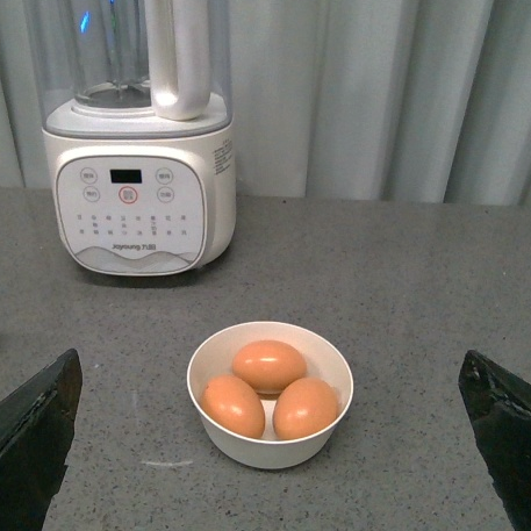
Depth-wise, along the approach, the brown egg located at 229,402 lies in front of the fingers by 15.1 centimetres.
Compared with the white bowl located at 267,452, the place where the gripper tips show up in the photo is higher.
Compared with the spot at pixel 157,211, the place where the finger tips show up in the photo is lower.
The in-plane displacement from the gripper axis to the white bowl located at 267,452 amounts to 2.0 centimetres right and 18.9 centimetres down.
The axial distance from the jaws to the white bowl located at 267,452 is 12.0 centimetres.
